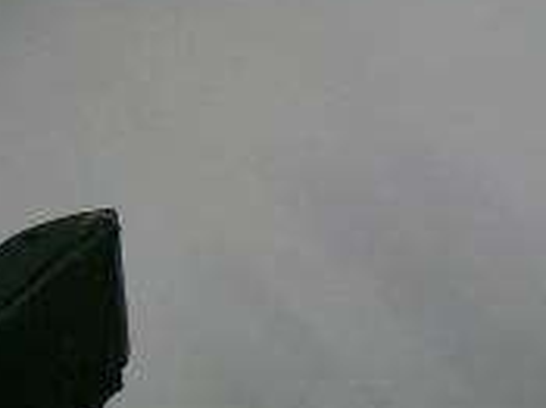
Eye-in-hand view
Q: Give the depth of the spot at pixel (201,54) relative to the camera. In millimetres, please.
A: 243 mm
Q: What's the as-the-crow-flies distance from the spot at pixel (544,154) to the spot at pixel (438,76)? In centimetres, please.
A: 4.7 cm
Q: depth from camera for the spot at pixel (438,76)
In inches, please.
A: 8.4 in
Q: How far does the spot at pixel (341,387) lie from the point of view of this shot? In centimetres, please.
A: 15.1 cm
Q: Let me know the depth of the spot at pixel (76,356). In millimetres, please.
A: 83 mm
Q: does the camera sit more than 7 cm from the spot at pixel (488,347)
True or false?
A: true
